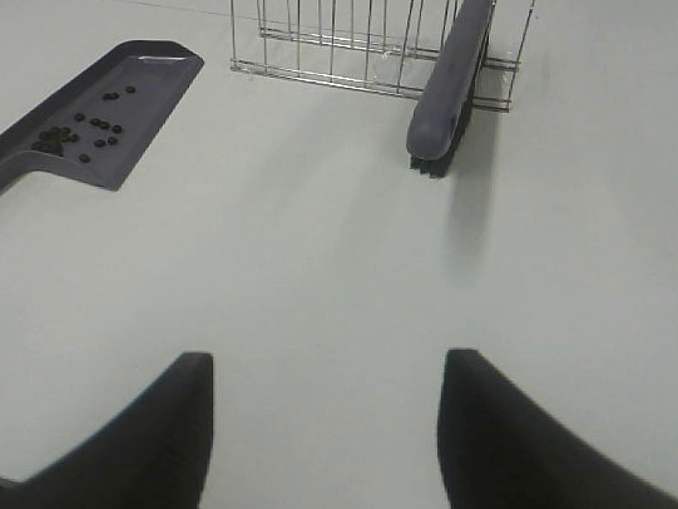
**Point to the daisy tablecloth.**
I can't find the daisy tablecloth in this picture.

